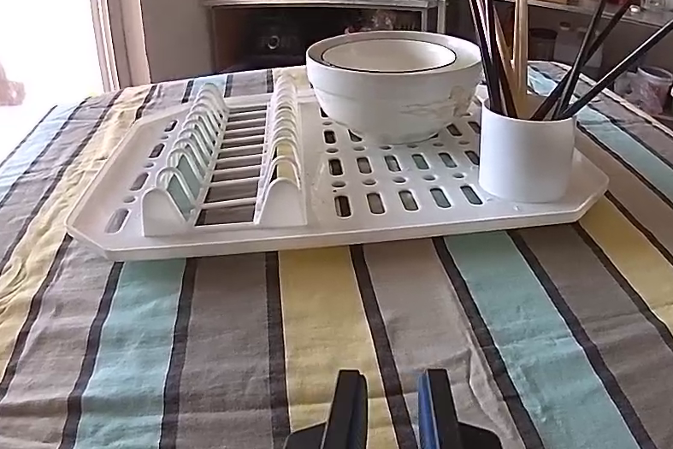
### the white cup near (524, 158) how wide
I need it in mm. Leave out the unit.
65

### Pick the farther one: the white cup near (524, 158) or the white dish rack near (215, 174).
white dish rack

